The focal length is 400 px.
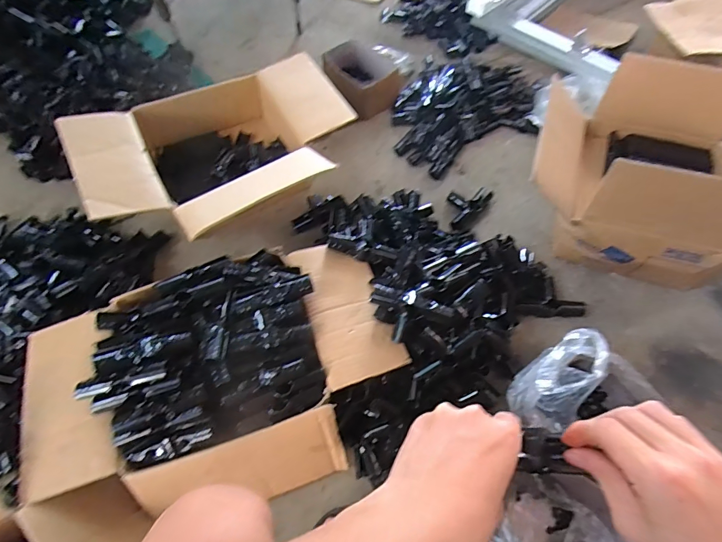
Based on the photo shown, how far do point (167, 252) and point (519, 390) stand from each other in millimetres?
770

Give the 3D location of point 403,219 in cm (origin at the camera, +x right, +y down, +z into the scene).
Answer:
(8.5, -10.1, 78.8)

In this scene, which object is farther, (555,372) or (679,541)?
(555,372)

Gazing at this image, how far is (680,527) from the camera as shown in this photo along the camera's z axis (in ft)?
0.772

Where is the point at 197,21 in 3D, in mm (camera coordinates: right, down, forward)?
(-556, -847, 1355)

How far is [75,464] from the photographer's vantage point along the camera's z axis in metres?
0.565

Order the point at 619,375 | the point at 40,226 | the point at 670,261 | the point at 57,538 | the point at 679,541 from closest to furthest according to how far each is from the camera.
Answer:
the point at 679,541 < the point at 57,538 < the point at 619,375 < the point at 670,261 < the point at 40,226

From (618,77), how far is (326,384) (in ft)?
2.906

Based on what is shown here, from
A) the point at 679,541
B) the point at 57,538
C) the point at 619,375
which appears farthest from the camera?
the point at 619,375

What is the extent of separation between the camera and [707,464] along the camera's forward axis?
0.814 feet

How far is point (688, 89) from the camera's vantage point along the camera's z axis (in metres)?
0.831

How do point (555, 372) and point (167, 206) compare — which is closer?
point (555, 372)

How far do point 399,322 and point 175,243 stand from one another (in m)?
0.571

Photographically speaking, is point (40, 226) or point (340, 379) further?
point (40, 226)

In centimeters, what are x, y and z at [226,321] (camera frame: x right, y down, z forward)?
(-21.1, 7.9, 62.4)

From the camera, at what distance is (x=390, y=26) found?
1.346 m

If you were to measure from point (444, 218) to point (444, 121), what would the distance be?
28.4 cm

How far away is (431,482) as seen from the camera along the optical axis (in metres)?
0.253

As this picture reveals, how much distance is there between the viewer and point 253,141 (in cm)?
100.9

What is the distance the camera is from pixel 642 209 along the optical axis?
0.743 m

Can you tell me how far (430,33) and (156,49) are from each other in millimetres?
876

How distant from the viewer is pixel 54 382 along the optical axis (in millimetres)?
608

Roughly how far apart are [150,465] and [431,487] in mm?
498
